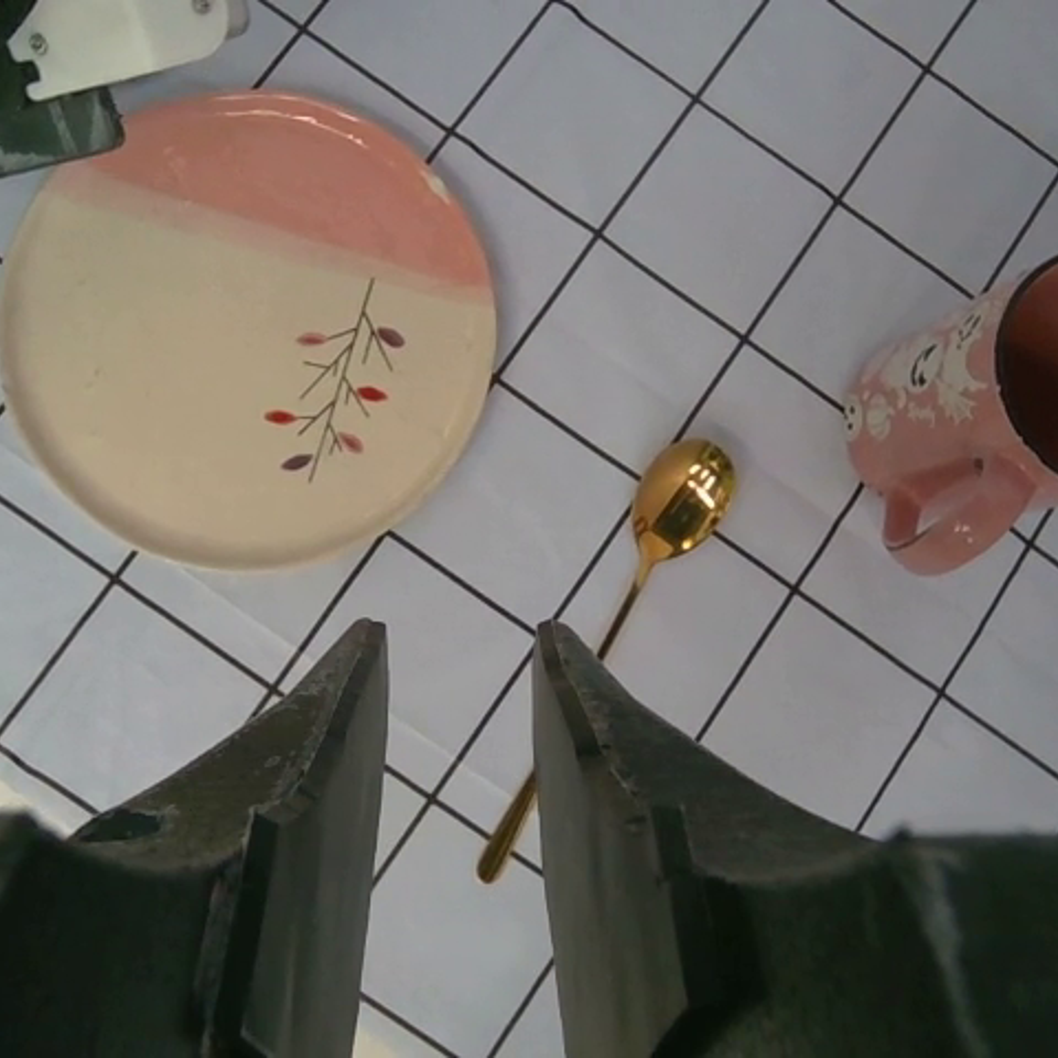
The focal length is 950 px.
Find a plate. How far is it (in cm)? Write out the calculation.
Pixel: (245, 318)
Endpoints: (246, 93), (246, 567)
Apparent size = 567 − 93 = 474 px
True size ≈ 20.7 cm
Depth = focal length × true size ÷ apparent size = 950 × 20.7 ÷ 474 = 41.5 cm
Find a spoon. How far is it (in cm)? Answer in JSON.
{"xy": [686, 486], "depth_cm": 40.2}
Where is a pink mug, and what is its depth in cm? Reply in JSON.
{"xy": [1050, 402], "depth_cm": 38.7}
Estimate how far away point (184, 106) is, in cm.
41.2
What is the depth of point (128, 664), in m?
0.398
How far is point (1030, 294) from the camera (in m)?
0.343
